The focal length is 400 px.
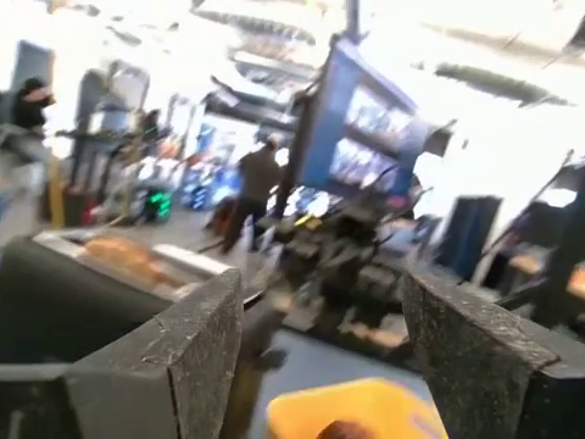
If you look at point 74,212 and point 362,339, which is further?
point 74,212

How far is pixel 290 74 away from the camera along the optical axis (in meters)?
5.332

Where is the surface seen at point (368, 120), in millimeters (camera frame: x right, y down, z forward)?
(237, -310, 1237)

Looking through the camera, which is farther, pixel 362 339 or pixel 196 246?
pixel 196 246

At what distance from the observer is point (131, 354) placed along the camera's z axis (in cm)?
6.3

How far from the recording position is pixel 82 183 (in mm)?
4291

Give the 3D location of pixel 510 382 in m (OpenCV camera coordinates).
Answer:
(0.036, 0.027, 0.064)

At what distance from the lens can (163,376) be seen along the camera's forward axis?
0.186ft

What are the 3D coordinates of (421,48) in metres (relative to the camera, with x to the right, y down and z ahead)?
(1.529, -2.040, 4.715)

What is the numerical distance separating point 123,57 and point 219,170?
1.833m

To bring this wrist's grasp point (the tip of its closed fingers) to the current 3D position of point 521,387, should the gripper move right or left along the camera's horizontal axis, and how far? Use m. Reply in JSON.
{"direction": "right", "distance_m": 0.027}

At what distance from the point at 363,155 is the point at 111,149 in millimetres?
3891

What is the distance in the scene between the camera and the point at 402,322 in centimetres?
105.4

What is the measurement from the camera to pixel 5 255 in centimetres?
32.1

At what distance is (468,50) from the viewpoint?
15.120 feet

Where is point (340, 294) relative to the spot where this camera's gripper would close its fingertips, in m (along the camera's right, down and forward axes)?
(0.084, 0.126, 0.662)

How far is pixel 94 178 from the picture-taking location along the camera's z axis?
4.352 m

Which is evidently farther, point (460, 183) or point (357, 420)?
point (460, 183)

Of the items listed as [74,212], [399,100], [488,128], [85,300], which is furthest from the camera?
[488,128]

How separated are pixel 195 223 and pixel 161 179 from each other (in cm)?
77.5

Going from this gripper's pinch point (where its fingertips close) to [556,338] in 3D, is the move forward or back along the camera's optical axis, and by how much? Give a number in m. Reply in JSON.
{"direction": "back", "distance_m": 0.041}

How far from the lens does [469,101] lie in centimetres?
490.7

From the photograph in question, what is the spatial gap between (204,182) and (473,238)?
360.6 cm

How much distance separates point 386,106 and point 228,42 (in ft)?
14.754

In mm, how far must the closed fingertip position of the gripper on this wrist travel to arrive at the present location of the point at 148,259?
251

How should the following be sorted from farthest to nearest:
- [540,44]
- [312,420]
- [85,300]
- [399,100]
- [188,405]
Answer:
1. [540,44]
2. [399,100]
3. [312,420]
4. [85,300]
5. [188,405]

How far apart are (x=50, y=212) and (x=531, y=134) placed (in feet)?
17.844
